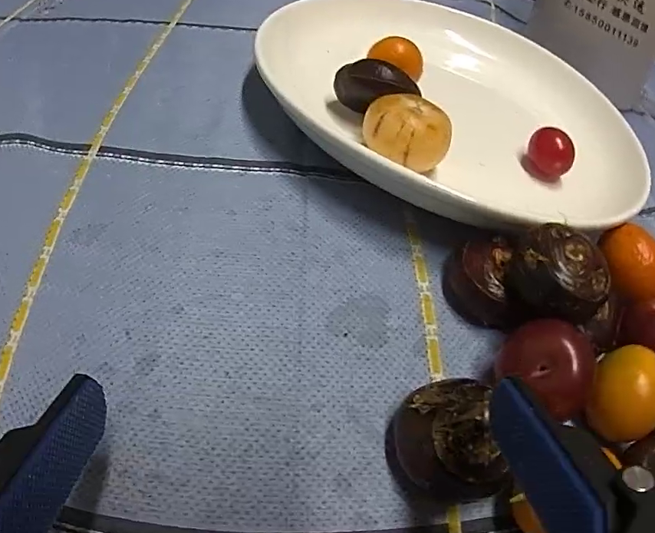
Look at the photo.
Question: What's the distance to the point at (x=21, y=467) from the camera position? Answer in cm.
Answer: about 6.8 cm

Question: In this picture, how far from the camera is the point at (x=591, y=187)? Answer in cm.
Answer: about 25.6 cm

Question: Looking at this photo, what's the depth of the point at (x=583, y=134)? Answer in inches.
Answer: about 11.6 in

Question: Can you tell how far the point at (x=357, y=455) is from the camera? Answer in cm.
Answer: about 14.6 cm

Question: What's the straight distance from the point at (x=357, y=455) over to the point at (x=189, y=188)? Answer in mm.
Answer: about 136 mm

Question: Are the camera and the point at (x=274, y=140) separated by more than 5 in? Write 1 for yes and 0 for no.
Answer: 1

